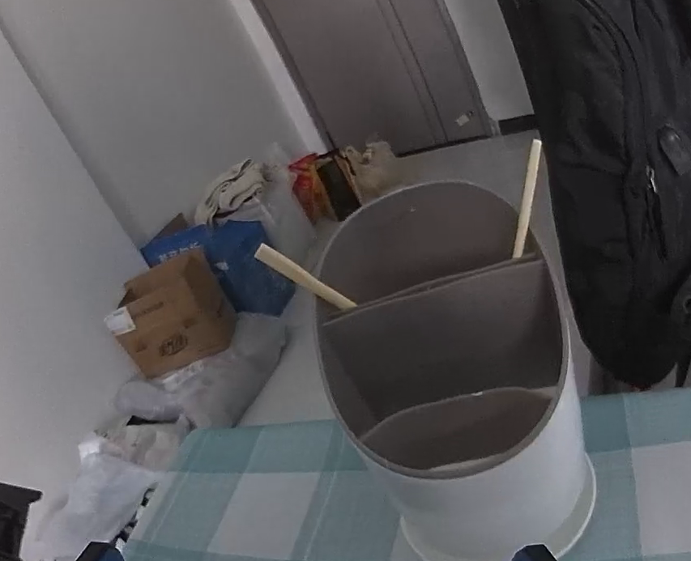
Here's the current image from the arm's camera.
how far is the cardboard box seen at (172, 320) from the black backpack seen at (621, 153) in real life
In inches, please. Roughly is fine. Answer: 42 inches
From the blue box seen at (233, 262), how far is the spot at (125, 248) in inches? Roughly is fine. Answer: 13 inches
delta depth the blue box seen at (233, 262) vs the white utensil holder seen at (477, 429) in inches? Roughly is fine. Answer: 46 inches
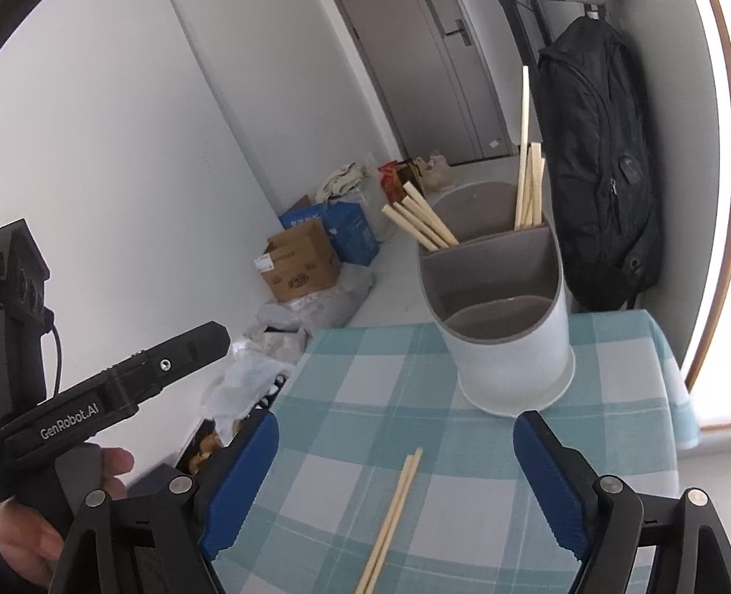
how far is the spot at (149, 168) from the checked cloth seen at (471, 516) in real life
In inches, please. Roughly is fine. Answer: 50 inches
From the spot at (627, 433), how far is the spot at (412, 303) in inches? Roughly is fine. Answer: 40 inches
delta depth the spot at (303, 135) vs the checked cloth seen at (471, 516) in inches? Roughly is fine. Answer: 57 inches
